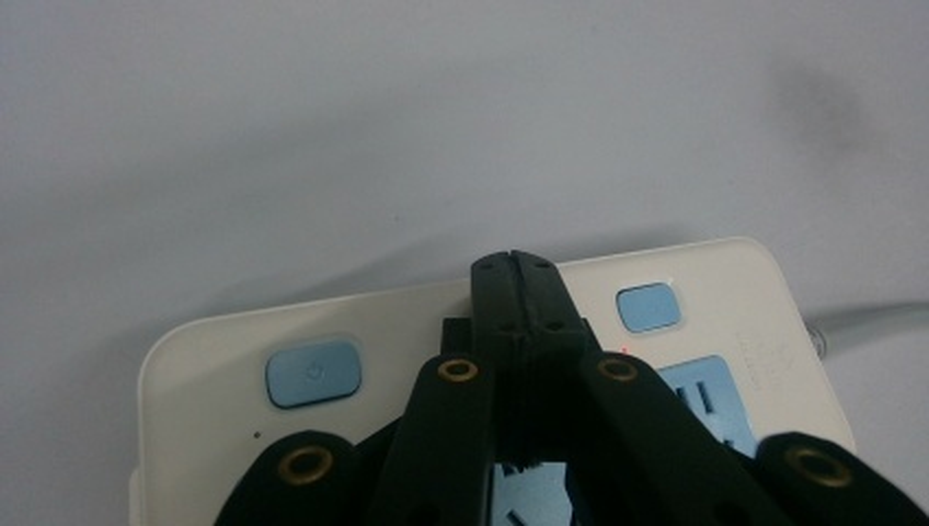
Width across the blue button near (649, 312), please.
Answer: 0.4 in.
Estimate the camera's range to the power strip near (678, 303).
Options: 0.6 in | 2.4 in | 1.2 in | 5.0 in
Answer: 5.0 in
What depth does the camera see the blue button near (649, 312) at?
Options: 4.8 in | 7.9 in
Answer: 4.8 in
